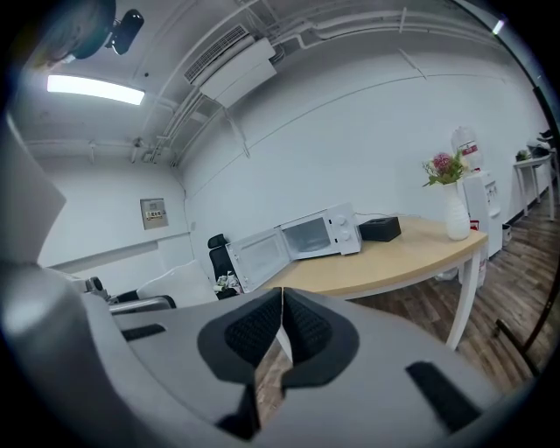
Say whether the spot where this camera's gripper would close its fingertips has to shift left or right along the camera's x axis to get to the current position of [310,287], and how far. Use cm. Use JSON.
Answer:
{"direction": "right", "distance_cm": 11.5}

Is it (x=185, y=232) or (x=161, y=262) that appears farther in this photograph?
(x=185, y=232)

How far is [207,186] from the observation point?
2.190m

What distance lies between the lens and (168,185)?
229.8cm

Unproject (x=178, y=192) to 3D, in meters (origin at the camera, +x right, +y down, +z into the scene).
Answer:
(-2.313, -0.684, 2.452)

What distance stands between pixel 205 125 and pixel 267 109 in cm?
126.3

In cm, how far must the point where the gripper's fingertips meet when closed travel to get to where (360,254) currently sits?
62.8

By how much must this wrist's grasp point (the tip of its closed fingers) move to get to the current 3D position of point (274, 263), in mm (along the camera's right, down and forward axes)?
(-40, 181, 645)

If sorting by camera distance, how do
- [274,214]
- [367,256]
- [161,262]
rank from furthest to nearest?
1. [161,262]
2. [274,214]
3. [367,256]

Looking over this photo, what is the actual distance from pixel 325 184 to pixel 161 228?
2.918 meters

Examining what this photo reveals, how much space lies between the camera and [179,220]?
2355 millimetres

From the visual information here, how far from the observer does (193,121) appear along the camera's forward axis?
73.89 inches

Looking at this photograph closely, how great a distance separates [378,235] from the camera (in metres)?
0.628

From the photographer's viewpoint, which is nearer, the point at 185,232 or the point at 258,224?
the point at 258,224

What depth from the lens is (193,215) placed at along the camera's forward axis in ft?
8.112

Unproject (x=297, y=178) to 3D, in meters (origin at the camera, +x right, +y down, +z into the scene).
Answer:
(0.184, -0.538, 1.503)

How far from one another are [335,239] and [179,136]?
333.2cm

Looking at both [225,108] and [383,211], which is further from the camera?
[225,108]

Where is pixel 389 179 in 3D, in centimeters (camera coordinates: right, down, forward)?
(109.7, -44.9, 109.4)

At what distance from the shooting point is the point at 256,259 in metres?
0.663

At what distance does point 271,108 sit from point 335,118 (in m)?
0.912

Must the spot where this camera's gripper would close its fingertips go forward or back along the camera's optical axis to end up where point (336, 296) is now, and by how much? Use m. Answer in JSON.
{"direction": "forward", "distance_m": 0.307}

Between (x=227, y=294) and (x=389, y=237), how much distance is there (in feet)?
5.986

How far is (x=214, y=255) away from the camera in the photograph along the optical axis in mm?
2043

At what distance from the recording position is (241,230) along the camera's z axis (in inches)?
76.82

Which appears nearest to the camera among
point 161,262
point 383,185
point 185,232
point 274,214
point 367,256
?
point 367,256

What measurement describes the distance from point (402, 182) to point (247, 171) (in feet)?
6.292
